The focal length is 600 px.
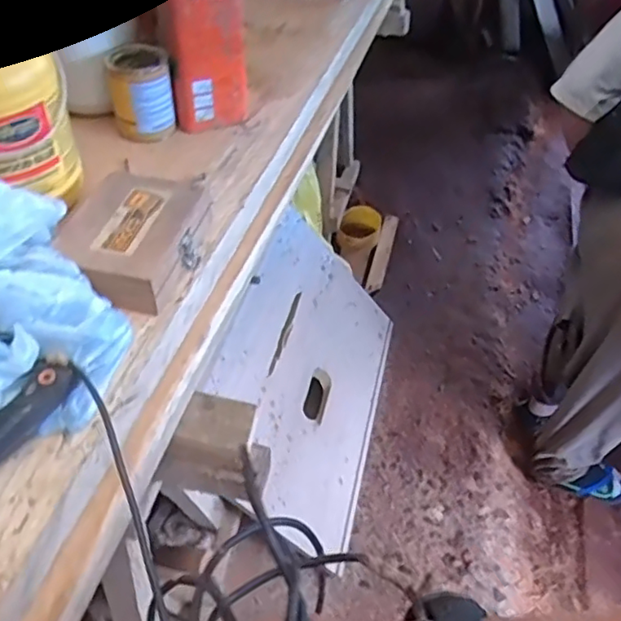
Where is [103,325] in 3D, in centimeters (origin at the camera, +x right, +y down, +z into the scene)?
(-19.1, 1.4, 55.8)

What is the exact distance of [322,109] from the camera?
971 mm

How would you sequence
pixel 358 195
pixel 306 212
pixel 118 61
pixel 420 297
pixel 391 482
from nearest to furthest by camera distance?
pixel 118 61, pixel 391 482, pixel 306 212, pixel 420 297, pixel 358 195

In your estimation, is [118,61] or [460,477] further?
[460,477]

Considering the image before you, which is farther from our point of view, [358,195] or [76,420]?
[358,195]

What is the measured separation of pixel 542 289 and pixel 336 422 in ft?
3.200

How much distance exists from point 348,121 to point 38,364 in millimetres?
1549

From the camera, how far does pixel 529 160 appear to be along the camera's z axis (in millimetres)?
2415

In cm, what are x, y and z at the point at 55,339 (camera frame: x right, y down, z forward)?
(-22.8, 2.6, 53.9)

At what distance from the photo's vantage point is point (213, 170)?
80.9 centimetres

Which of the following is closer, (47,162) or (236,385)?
(47,162)

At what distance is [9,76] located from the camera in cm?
60.0

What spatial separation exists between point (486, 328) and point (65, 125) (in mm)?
1479

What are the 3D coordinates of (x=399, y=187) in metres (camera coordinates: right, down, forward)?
(0.325, -0.447, 2.194)

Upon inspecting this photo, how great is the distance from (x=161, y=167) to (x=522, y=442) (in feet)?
4.244

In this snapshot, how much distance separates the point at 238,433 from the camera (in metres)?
0.648

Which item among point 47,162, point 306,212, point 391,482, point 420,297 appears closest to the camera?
point 47,162

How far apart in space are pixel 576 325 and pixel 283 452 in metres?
0.687

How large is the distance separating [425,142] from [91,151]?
5.445 ft

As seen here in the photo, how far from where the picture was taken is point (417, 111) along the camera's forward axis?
2258 mm

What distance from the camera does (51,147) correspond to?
2.142 ft

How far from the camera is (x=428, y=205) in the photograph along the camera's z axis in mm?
2194

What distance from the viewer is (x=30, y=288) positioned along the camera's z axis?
53.5 cm
